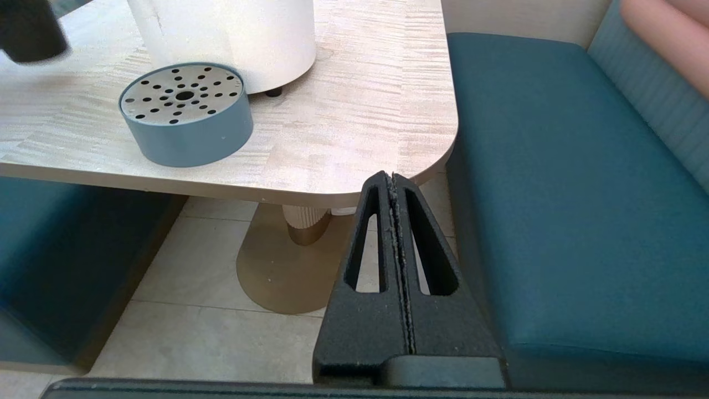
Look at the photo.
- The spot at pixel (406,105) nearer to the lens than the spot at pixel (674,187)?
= Yep
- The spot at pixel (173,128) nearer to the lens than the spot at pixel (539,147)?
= Yep
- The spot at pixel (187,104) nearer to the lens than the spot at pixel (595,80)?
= Yep
